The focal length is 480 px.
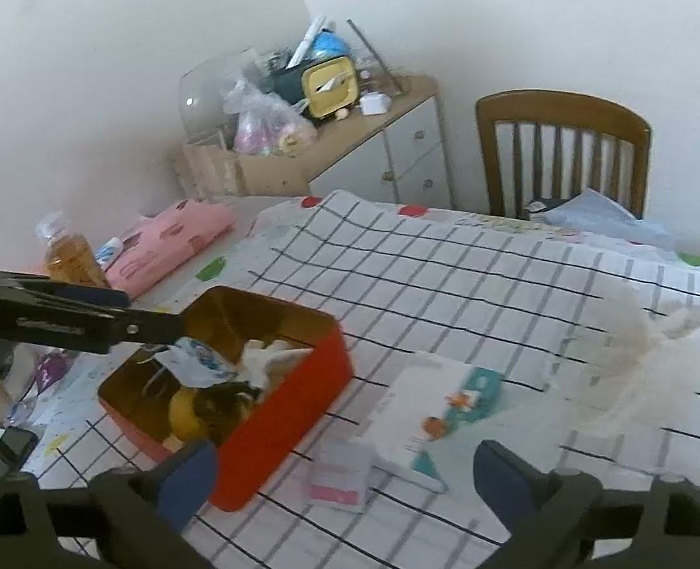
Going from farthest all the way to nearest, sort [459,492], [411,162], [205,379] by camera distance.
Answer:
1. [411,162]
2. [205,379]
3. [459,492]

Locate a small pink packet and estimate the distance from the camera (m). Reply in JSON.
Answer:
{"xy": [339, 476], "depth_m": 0.335}

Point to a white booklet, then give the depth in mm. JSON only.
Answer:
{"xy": [424, 418], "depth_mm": 358}

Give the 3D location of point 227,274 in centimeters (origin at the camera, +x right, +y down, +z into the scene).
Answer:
(-16.9, -1.5, 65.8)

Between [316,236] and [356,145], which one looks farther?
[356,145]

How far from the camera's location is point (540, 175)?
1.14 metres

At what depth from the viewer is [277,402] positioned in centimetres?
36.4

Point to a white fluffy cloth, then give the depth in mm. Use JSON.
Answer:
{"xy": [651, 366], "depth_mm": 366}

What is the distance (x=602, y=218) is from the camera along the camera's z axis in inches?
36.92

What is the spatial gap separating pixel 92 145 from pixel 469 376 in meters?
0.82

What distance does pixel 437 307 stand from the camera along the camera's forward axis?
50.1 cm

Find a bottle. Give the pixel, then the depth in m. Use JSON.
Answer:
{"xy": [73, 255], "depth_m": 0.533}

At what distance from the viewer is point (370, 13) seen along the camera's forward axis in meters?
1.18

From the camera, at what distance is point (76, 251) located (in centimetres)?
53.7

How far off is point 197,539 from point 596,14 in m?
1.20

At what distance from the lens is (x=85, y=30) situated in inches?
29.56

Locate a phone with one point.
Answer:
(1, 463)

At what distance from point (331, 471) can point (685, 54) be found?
3.676ft

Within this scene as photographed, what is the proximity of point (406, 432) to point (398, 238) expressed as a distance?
329 millimetres

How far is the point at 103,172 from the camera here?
33.65 inches

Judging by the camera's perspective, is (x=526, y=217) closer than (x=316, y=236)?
No

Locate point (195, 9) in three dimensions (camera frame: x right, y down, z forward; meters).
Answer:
(-0.352, -0.647, 0.952)
